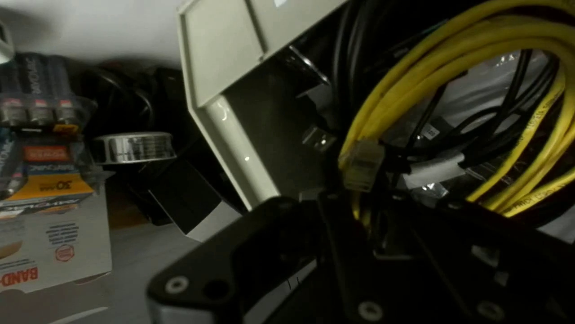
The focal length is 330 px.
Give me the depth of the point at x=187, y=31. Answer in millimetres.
~175 millimetres.
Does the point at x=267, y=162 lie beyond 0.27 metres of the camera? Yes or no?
No.
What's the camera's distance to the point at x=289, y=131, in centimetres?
~20.0 centimetres.
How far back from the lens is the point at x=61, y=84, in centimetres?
~22.9 centimetres.
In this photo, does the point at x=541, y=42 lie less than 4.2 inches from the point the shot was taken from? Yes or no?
No.
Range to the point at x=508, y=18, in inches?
~5.4 inches.
